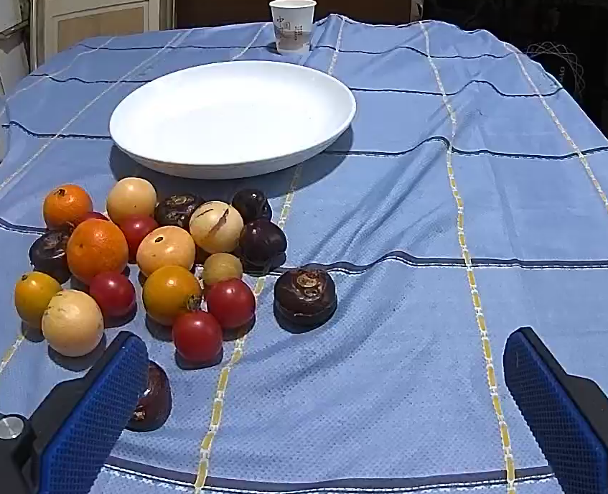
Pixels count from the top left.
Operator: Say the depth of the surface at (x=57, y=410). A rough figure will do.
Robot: About 3 inches from the camera.
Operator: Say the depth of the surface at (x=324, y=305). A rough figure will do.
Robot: About 11 inches from the camera.
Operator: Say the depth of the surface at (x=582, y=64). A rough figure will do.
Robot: About 50 inches from the camera.
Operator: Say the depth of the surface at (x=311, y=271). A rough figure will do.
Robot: About 11 inches from the camera.
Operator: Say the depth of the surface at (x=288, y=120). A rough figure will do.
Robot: About 18 inches from the camera.
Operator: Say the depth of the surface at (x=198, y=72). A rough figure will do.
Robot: About 20 inches from the camera.
